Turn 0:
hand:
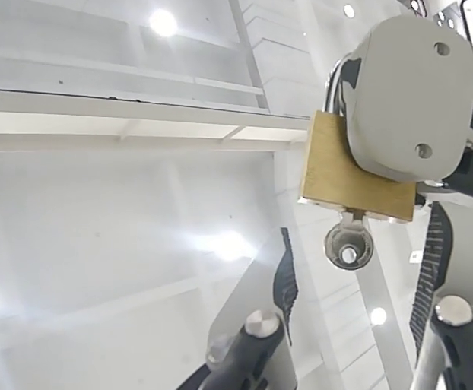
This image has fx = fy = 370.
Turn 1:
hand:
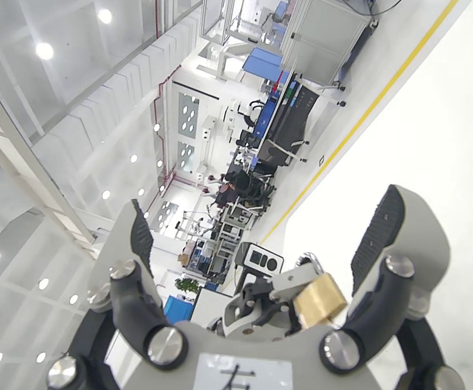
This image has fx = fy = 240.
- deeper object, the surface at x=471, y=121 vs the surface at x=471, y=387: The surface at x=471, y=121.
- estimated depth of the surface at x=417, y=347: 8.2 cm.
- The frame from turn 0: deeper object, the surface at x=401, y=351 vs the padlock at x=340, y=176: The surface at x=401, y=351.
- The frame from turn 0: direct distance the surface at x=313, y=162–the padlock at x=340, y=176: 1.1 cm.
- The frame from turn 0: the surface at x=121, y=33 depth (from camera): 331.7 cm.
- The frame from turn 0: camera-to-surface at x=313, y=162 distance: 13.1 cm.
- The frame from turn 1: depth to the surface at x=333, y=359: 6.5 cm.
